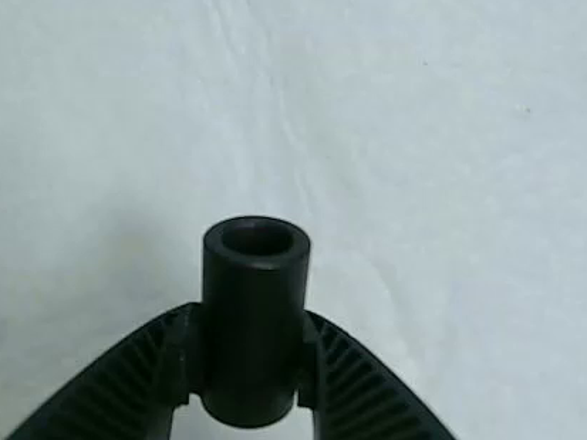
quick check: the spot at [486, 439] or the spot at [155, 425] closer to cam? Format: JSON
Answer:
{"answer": "spot at [155, 425]"}
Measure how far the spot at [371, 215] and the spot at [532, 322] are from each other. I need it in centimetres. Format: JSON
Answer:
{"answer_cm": 5.0}
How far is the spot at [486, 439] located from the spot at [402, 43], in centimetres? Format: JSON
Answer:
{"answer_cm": 10.8}
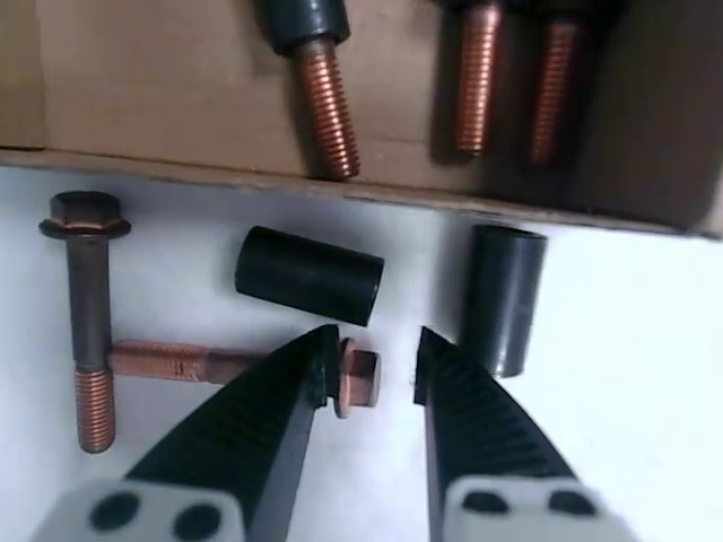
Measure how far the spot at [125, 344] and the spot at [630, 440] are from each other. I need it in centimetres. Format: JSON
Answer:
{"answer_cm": 14.0}
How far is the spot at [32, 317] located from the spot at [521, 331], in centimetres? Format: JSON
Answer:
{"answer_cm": 13.3}
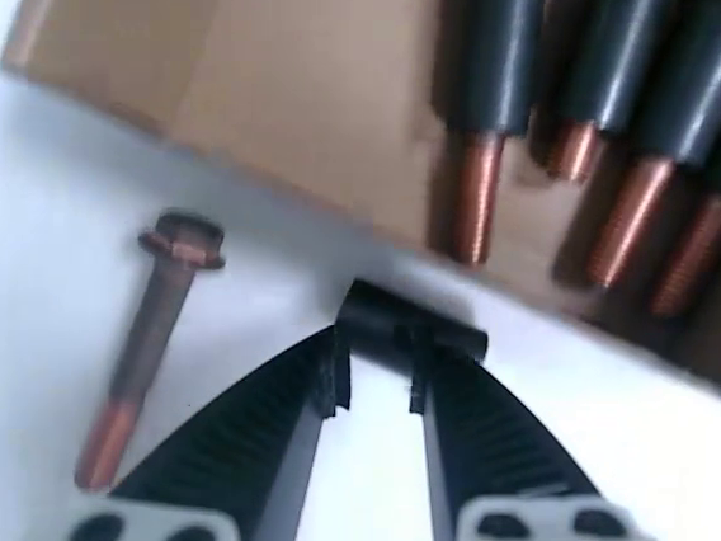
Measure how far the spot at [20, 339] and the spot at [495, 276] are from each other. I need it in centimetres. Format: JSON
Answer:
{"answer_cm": 10.8}
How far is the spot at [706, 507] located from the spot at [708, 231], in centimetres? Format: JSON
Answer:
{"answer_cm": 6.5}
